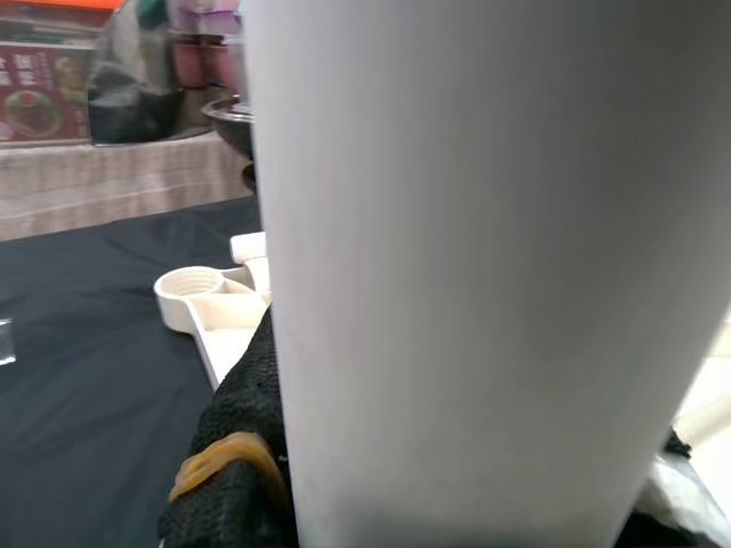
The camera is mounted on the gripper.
- I'd like to know which is nearer the camera: the point at x=465, y=323 or the point at x=141, y=96. Tell me briefly.
- The point at x=465, y=323 is in front.
- I'd like to know which is nearer the camera: the point at x=123, y=160 or the point at x=139, y=530. Tell me briefly.
- The point at x=139, y=530 is in front.
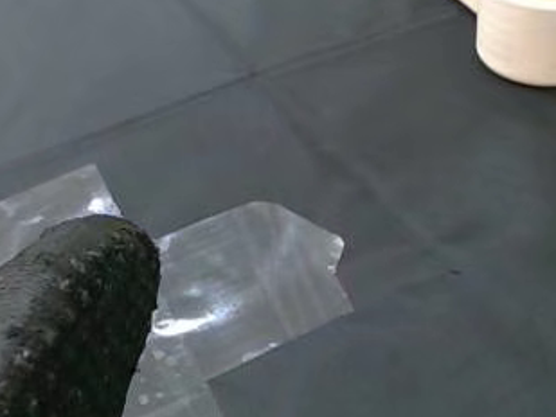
- I'd like to know which is nearer the camera: the empty threaded socket at pixel x=547, y=15 or the point at x=454, y=349. Tell me briefly.
- The point at x=454, y=349 is in front.
